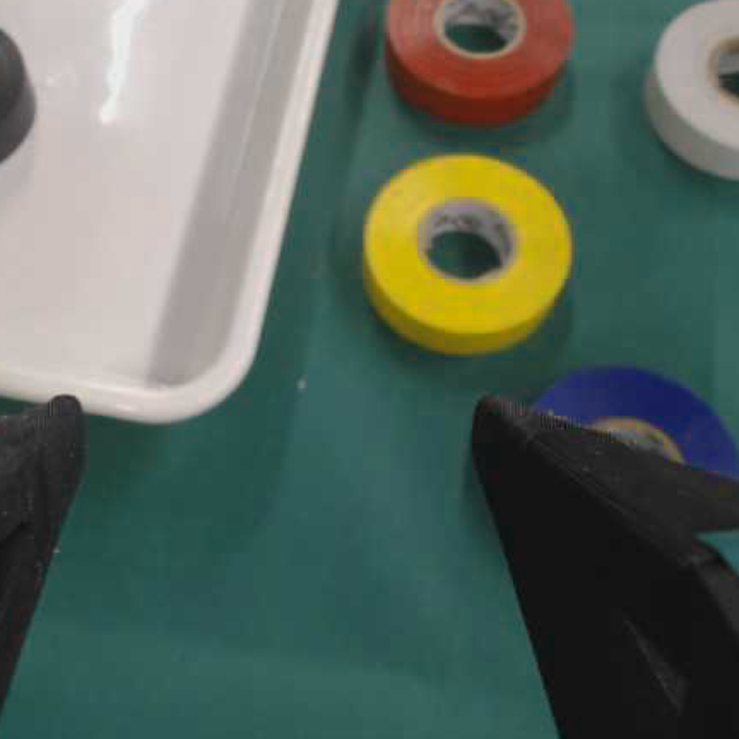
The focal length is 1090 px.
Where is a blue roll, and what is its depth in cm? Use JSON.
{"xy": [632, 404], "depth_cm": 36.7}
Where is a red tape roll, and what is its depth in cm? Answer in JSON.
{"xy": [464, 88], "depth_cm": 42.0}
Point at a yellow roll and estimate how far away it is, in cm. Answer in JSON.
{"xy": [454, 315], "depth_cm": 38.0}
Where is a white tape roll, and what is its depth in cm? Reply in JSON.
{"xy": [738, 79], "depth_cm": 44.0}
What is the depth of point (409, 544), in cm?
36.5
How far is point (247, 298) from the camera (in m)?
0.358
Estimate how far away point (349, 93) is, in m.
0.442
